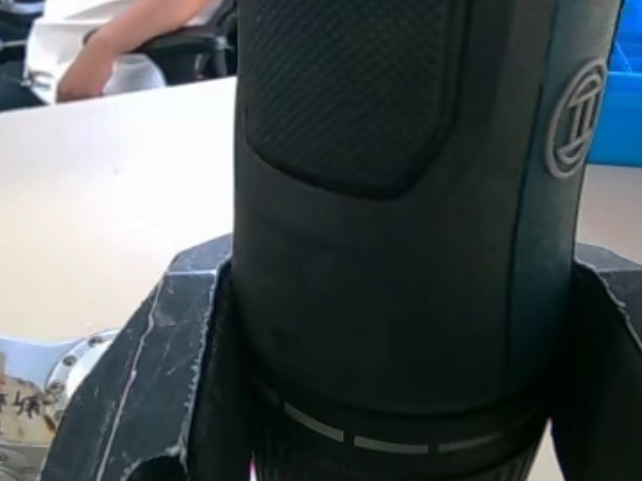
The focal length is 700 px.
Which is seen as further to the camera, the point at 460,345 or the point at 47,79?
the point at 47,79

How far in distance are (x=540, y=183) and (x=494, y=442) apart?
0.098 feet

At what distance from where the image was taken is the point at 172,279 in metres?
0.08

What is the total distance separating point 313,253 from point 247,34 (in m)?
0.02

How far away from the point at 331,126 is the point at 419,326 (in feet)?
0.07

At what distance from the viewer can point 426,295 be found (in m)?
0.06

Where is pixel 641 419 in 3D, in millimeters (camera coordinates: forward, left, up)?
(64, -29, -16)

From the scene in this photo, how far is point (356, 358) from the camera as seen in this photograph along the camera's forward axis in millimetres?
69

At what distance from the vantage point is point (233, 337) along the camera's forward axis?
0.249ft

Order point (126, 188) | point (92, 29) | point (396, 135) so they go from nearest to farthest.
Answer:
1. point (396, 135)
2. point (126, 188)
3. point (92, 29)

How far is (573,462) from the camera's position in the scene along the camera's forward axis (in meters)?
0.08

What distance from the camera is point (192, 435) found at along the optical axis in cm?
6.0

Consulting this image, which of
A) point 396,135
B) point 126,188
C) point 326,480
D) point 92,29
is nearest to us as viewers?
point 396,135

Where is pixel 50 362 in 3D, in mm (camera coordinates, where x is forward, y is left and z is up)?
(249, 94, -42)

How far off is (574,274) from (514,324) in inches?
0.54

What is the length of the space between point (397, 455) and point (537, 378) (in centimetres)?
1.7

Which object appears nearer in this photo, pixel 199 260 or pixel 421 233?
pixel 421 233

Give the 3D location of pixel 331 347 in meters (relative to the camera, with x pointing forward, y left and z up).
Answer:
(0.070, -0.001, -0.010)

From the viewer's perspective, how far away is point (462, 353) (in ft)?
0.22

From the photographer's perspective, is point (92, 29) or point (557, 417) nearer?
point (557, 417)

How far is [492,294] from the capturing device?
0.07m

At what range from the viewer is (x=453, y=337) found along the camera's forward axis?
2.62 inches

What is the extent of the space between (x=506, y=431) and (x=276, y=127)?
0.04 metres
